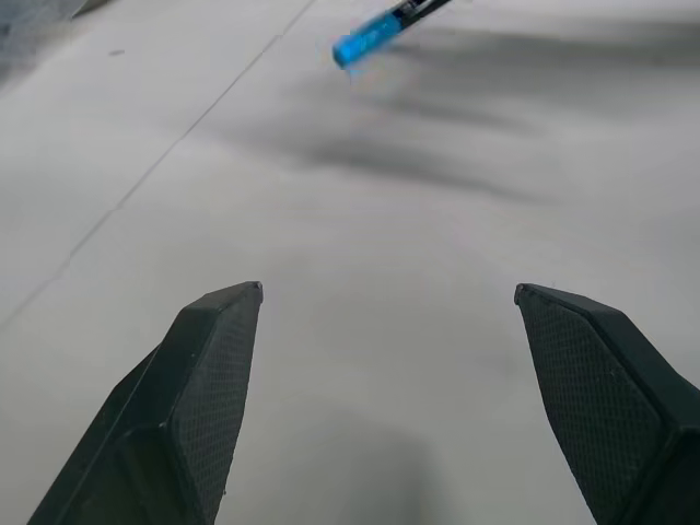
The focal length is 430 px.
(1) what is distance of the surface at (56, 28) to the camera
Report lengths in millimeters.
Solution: About 360 millimeters from the camera.
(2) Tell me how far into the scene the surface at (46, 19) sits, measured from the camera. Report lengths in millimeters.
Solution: Its depth is about 350 millimeters.
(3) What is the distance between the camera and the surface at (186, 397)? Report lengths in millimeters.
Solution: It's roughly 61 millimeters from the lens.
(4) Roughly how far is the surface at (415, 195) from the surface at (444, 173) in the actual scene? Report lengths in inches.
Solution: Roughly 0.8 inches in a straight line.
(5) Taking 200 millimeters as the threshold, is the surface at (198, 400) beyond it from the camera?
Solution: No
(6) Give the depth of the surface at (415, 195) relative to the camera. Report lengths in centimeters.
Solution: It's about 20.5 centimeters away.
